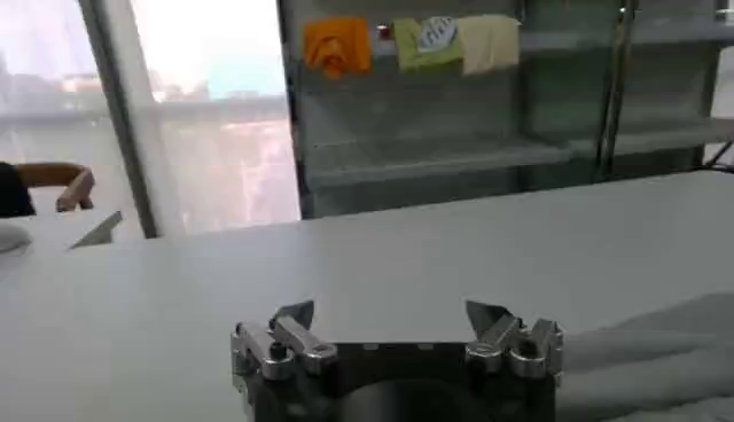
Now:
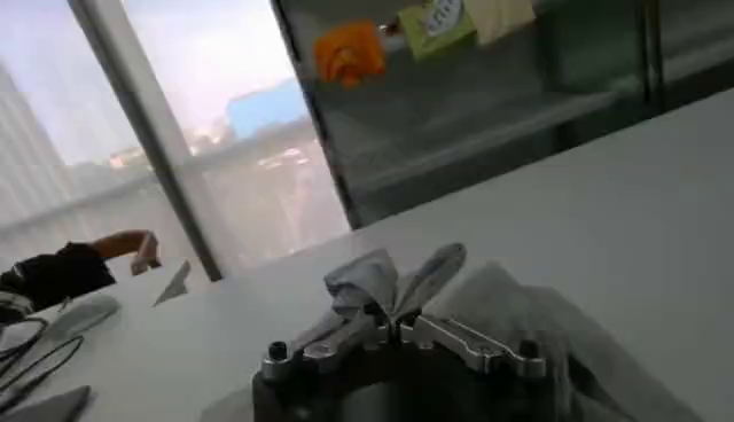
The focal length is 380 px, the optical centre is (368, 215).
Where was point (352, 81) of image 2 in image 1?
[335, 74]
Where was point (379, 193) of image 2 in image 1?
[336, 188]
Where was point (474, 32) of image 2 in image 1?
[460, 60]
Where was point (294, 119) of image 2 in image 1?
[271, 94]
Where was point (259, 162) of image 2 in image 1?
[227, 126]
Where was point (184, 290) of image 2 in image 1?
[109, 240]
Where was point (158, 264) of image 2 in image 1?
[89, 206]
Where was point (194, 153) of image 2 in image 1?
[158, 98]
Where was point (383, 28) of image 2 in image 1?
[380, 29]
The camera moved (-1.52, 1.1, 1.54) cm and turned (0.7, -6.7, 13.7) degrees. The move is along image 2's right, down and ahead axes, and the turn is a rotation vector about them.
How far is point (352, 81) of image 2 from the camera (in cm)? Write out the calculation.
Same point in image 1: (335, 74)
Lens distortion: small
Without the rotation = (335, 74) rotated by (-0.7, 6.7, -13.7) degrees = (348, 87)
Parallax in y = 87 - 81 = 6 px, too small to triangulate
Depth ≈ 107.1 cm
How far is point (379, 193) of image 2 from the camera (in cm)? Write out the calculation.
Same point in image 1: (336, 188)
Lens distortion: small
Without the rotation = (336, 188) rotated by (-0.7, 6.7, -13.7) degrees = (375, 196)
Parallax in x = 375 - 379 = -4 px, too small to triangulate
Depth ≈ 152.5 cm
